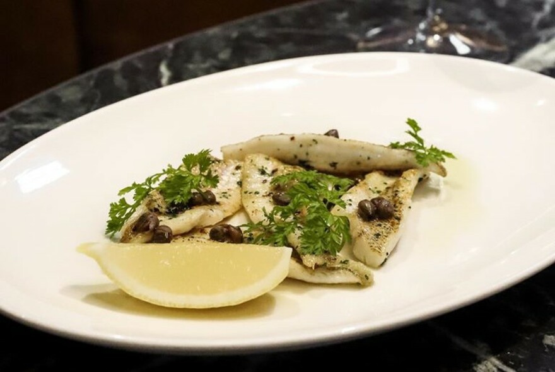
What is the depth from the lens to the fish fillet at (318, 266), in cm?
43.4
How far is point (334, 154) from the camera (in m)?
0.511
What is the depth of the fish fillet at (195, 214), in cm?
47.4
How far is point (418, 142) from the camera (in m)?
0.507
